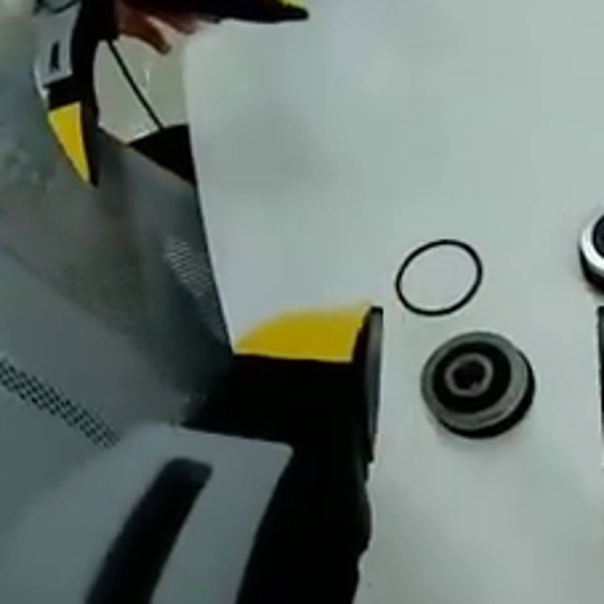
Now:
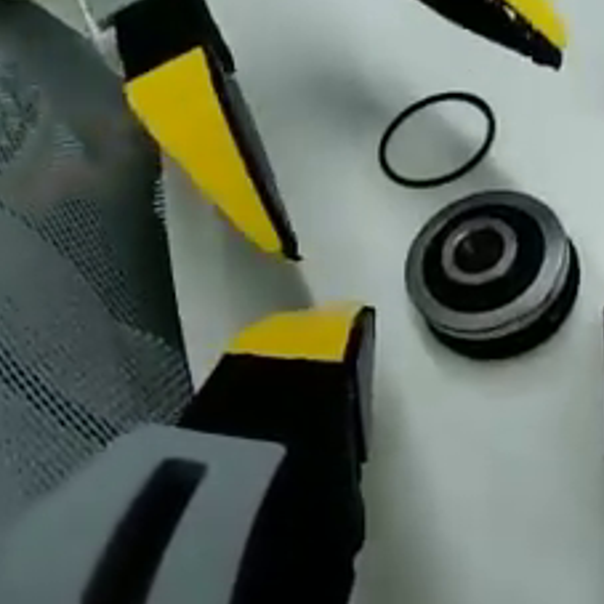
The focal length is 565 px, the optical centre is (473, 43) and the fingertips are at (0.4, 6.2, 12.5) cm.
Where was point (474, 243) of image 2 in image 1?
[466, 370]
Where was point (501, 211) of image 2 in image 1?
[484, 348]
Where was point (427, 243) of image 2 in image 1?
[433, 367]
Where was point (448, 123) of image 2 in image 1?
[446, 267]
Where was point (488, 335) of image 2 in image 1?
[476, 426]
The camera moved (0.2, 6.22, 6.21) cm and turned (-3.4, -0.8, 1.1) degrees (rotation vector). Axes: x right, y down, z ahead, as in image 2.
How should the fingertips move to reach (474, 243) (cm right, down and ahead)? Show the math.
Same point in image 1: (466, 370)
Lens distortion: too large to triangulate
Estimated depth ≈ 13.1 cm
Right of the camera ≈ 0.0 cm
Down from the camera ≈ 4.9 cm
Offset = (right, down, depth) − fingertips = (0.0, 4.9, 13.1) − (0.4, 6.2, 12.5) = (-0.4, -1.3, 0.6) cm
Would closing now pinch that exact spot? maybe
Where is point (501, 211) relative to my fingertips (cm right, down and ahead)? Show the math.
Same point in image 1: (484, 348)
Lens distortion: too large to triangulate
Estimated depth ≈ 13.8 cm
Right of the camera = (x − centre x) × depth ÷ focal length = (501 − 473) × 13.8 ÷ 565 = 0.7 cm
Down from the camera = (y − centre y) × depth ÷ focal length = (211 − 43) × 13.8 ÷ 565 = 4.1 cm
Offset = (right, down, depth) − fingertips = (0.7, 4.1, 13.8) − (0.4, 6.2, 12.5) = (0.3, -2.1, 1.3) cm
Would closing now pinch that exact spot? no
